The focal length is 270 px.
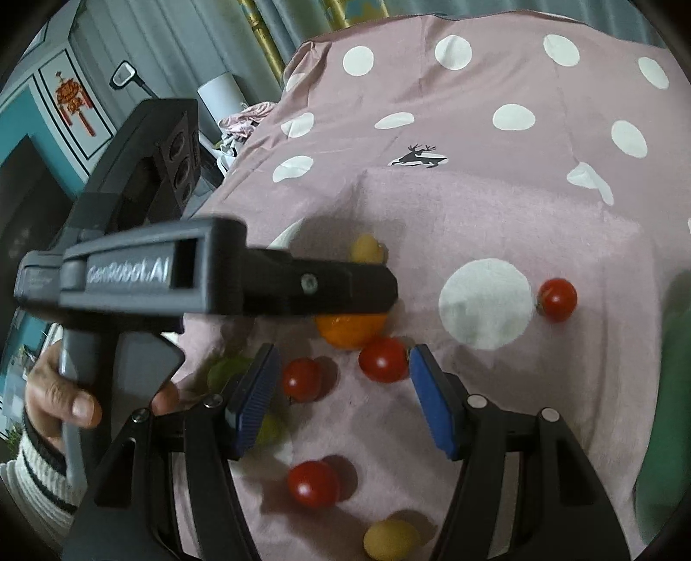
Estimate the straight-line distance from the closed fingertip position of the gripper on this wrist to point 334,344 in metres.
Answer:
0.034

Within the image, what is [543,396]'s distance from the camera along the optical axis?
109 millimetres

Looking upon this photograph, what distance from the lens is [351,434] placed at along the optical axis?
14.1 cm

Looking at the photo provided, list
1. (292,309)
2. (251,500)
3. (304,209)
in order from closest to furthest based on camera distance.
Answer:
(292,309) → (251,500) → (304,209)

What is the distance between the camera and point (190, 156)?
11.9 cm

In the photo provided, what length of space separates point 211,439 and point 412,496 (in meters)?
0.113

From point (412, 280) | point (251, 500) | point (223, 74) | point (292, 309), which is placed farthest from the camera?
point (223, 74)

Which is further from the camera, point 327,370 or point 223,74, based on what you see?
point 223,74

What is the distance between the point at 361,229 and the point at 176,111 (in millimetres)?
179

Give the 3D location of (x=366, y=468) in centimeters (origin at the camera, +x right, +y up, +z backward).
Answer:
(1.1, -10.7, -12.5)

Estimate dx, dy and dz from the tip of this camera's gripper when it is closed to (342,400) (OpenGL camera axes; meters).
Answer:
(-0.004, -0.039, -0.027)

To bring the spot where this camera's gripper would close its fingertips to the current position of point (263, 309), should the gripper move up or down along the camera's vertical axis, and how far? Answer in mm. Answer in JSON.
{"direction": "up", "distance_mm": 29}

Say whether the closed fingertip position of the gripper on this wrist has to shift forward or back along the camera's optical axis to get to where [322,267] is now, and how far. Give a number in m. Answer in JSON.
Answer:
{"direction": "back", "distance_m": 0.048}

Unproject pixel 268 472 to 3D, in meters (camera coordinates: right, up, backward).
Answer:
(-0.048, -0.117, -0.126)

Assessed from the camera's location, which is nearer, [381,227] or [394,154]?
[381,227]

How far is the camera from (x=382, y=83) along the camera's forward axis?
39.3 centimetres

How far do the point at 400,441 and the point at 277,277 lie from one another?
0.122 m

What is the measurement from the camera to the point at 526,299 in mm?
150

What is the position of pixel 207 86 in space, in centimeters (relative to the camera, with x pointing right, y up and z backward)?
(-56.5, 79.0, -73.7)

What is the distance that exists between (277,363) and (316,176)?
0.288 meters

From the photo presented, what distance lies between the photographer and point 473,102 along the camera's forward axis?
0.320 meters

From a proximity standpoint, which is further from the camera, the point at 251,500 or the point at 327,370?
the point at 327,370

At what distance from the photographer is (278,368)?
0.112 m

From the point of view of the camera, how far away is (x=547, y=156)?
0.218 meters

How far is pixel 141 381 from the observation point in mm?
87

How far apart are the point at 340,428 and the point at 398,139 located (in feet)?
1.200
